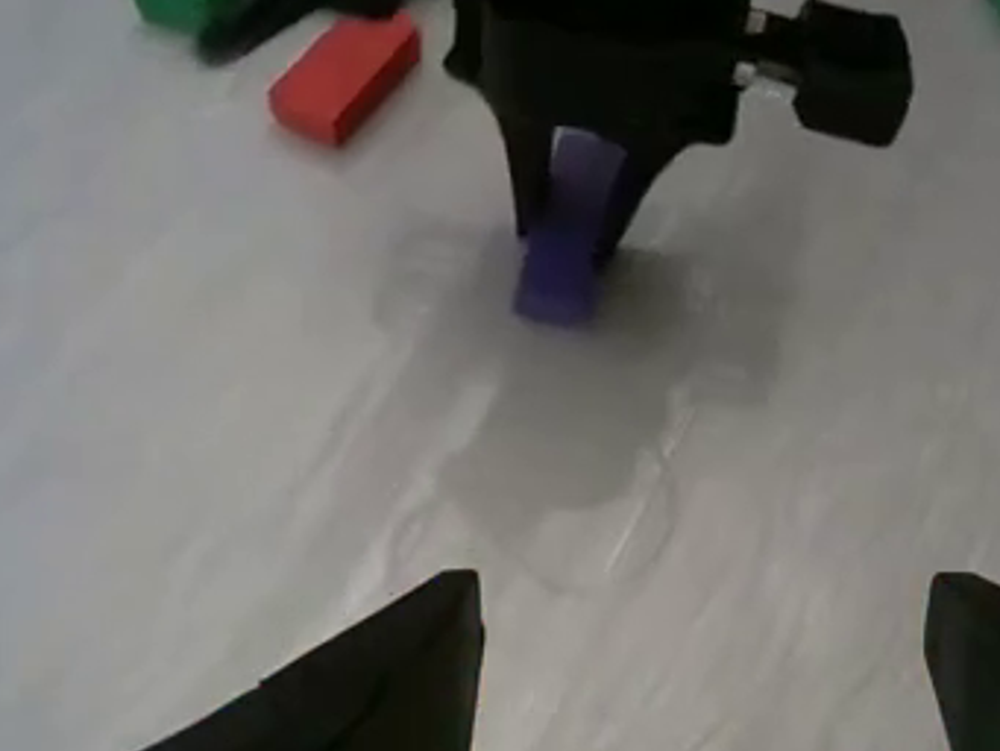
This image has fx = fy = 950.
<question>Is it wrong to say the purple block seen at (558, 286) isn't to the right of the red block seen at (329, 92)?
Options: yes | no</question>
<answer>yes</answer>
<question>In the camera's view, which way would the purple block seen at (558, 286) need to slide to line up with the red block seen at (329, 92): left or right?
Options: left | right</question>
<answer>left</answer>
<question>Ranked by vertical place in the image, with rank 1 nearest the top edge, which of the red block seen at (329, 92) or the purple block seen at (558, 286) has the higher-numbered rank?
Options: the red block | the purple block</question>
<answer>the purple block</answer>
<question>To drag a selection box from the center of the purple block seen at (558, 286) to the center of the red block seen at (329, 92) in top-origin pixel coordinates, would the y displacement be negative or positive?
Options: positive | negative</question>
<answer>negative</answer>
